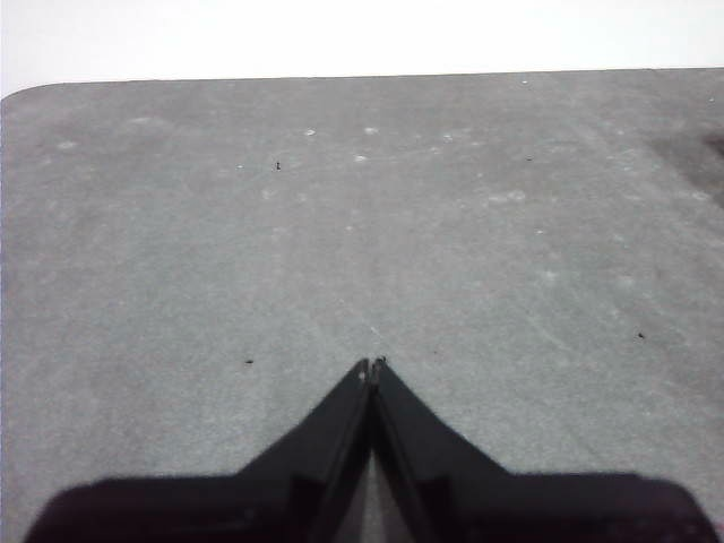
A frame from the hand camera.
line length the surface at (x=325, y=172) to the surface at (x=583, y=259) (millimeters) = 228
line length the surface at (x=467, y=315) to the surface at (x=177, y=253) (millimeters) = 200
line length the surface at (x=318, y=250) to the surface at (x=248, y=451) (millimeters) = 161
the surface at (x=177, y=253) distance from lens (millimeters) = 353
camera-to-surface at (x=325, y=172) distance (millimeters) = 456
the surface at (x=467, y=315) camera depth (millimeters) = 304
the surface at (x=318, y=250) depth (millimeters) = 358
